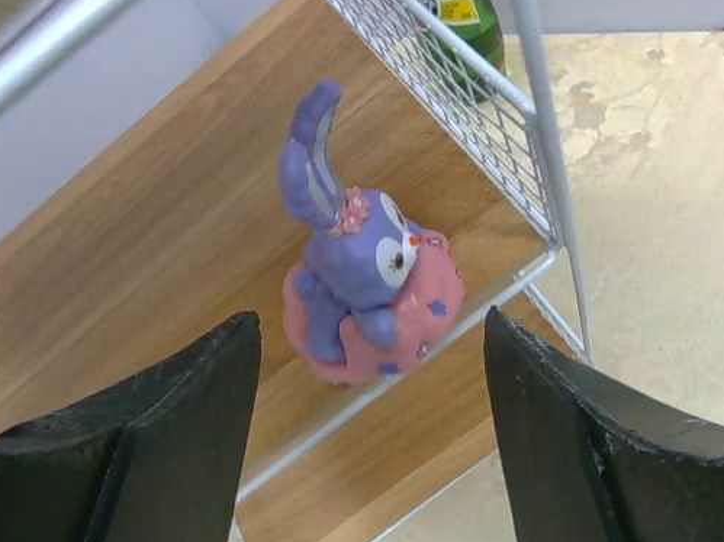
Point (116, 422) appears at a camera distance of 0.08 m.
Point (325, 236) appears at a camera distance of 0.15 m.
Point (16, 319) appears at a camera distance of 0.28 m.
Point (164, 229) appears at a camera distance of 0.26 m.
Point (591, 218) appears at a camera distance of 0.44 m.
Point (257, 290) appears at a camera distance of 0.23 m.
